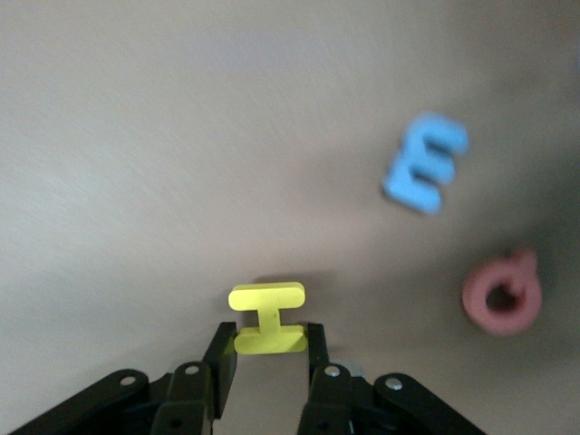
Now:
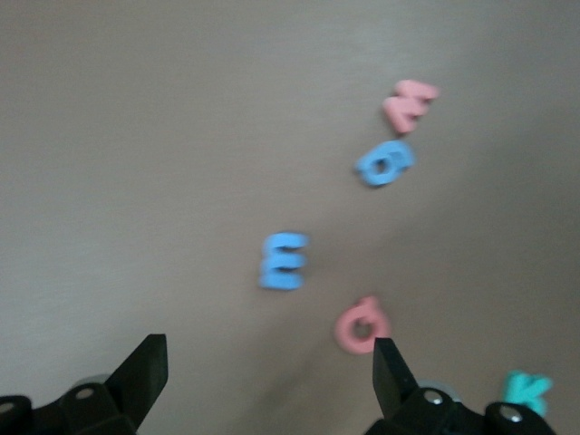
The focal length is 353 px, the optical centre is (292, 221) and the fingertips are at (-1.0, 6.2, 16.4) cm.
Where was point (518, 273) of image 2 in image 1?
out of view
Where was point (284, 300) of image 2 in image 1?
[411, 226]
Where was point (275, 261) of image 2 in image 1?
[414, 158]
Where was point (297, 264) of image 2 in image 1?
[441, 174]
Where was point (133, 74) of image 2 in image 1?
out of view
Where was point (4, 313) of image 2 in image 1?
out of view
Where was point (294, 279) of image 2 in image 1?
[431, 197]
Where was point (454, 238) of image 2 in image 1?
out of view
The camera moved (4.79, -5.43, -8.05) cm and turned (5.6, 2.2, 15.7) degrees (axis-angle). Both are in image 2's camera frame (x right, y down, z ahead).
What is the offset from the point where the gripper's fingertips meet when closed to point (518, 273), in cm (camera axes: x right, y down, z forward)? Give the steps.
In image 1: out of view, so can't triangulate
Estimated depth ~ 24.8 cm
Right of the camera ~ 16.1 cm
Down from the camera ~ 3.7 cm
Offset = (right, down, depth) - fingertips = (16.1, 3.7, 24.8) - (-1.0, 6.2, 16.4) = (17.1, -2.5, 8.4) cm
Would closing now pinch that exact spot? no
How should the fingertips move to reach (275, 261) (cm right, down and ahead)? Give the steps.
In image 1: (414, 158)
Lens distortion: small
Corrected for the turn = (414, 158) rotated by (-5.6, -2.2, -15.7) degrees = (381, 165)
Disparity in x = 381 - 275 = 106 px
Pixels from centre = 381 - 292 = 89 px
Depth = (focal length * move right - pixels from centre * move ahead) / disparity = (353 * 4.79 - 89 * (-8.05)) / 106 = (1690.87 - (-716.45)) / 106 = 2407.32 / 106 = 22.7 cm
Right of the camera = (x - centre x) * depth / focal length = (275 - 292) * 22.7 / 353 = -1.1 cm
Down from the camera = (y - centre y) * depth / focal length = (261 - 221) * 22.7 / 353 = 2.6 cm
Offset = (right, down, depth) - fingertips = (-1.1, 2.6, 22.7) - (-1.0, 6.2, 16.4) = (-0.1, -3.6, 6.3) cm
Would closing now pinch that exact spot? no
